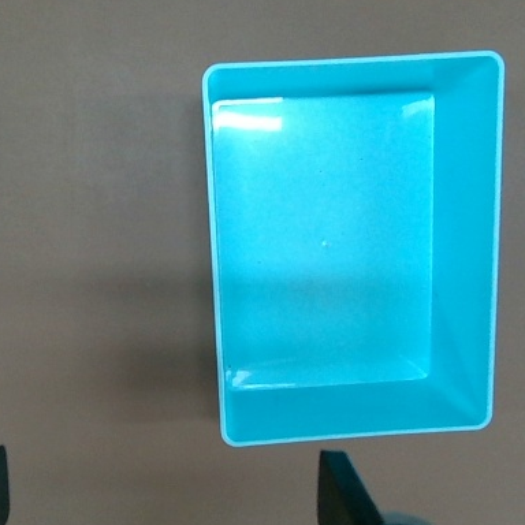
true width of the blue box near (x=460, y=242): 0.26 m
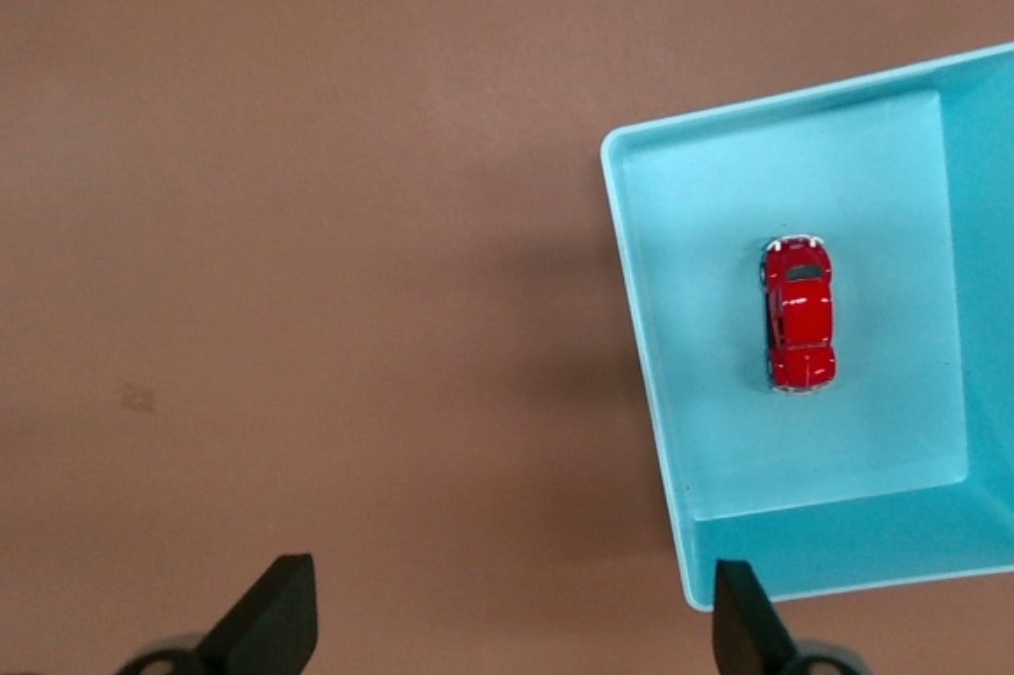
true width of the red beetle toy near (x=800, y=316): 0.04 m
